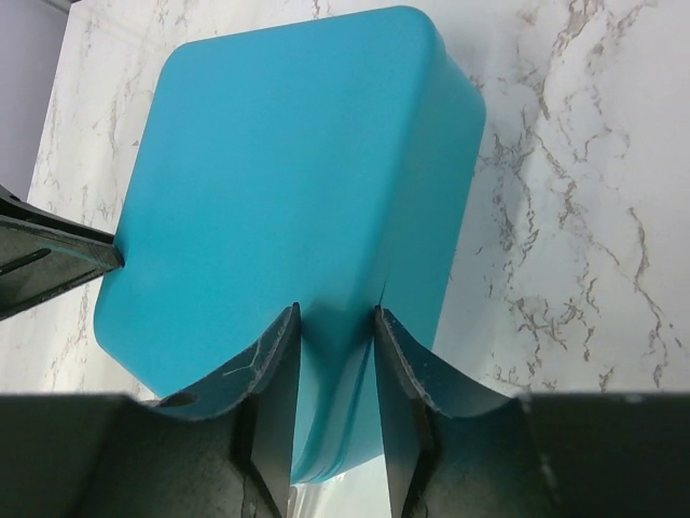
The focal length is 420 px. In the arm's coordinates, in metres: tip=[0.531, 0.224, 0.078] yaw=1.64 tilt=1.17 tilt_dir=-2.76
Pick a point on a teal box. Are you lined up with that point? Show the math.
Teal box: pixel (303, 173)
Going straight down, the gripper lands at: (338, 319)
Offset right in the picture ~ -0.017 m
Offset up in the picture ~ 0.059 m
Picture right, in the arm's axes = (cos(yaw), sin(yaw)) = (cos(1.64), sin(1.64)) = (-0.069, 0.998)
Picture up, in the arm's axes = (-sin(yaw), cos(yaw)) = (-0.998, -0.069)
Move = offset right * picture right + offset up * picture up = -0.017 * (-0.069, 0.998) + 0.059 * (-0.998, -0.069) = (-0.058, -0.021) m
Target = tip + move = (0.531, 0.224) + (-0.058, -0.021) = (0.473, 0.203) m
Distance to move = sqrt((-0.058)**2 + (-0.021)**2) = 0.062 m
Lined up (within 0.02 m)? 0.062 >= 0.02, so no
